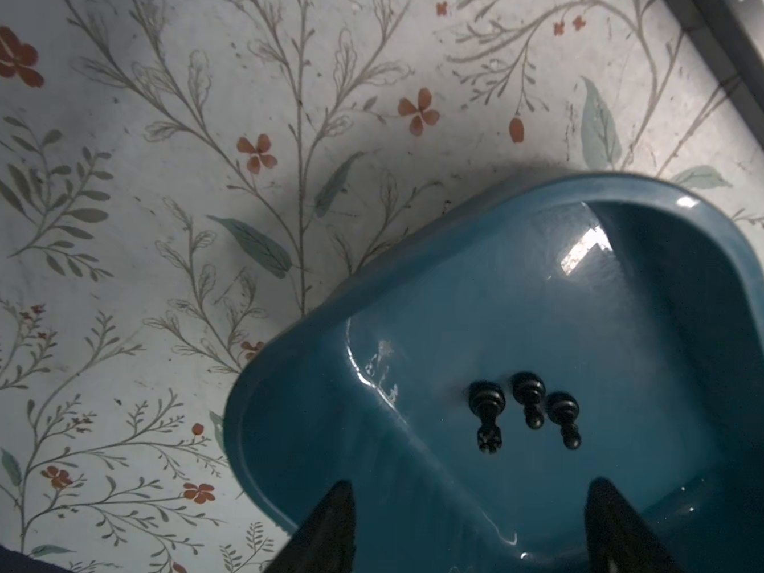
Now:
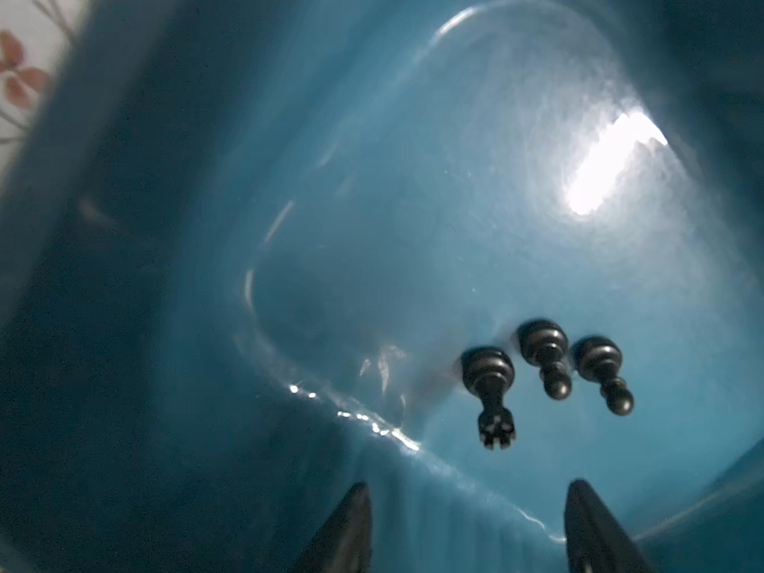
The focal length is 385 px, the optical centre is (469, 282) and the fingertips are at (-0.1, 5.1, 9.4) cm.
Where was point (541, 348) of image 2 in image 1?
[528, 392]
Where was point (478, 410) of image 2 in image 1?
[478, 424]
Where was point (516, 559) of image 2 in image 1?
[472, 549]
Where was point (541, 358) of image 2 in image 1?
[526, 399]
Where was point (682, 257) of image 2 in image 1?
[630, 354]
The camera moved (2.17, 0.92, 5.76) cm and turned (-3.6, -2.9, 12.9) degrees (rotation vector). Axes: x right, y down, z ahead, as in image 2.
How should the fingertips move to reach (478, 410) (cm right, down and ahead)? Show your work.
In image 1: (478, 424)
Lens distortion: small, but non-square pixels can throw off triangulation
Depth by eye: about 14.5 cm
Right of the camera: about 0.3 cm
Down from the camera: about 4.5 cm
From the fingertips = (right, down, depth) - fingertips = (0.3, 4.5, 14.5) - (-0.1, 5.1, 9.4) = (0.4, -0.6, 5.1) cm
Is that point where the fingertips would close? no
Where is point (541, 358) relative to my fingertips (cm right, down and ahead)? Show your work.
In image 1: (526, 399)
Lens distortion: small, but non-square pixels can throw off triangulation
Depth by eye: about 12.1 cm
Right of the camera: about 2.3 cm
Down from the camera: about 2.2 cm
From the fingertips = (right, down, depth) - fingertips = (2.3, 2.2, 12.1) - (-0.1, 5.1, 9.4) = (2.4, -2.9, 2.7) cm
Is that point where the fingertips would close? no
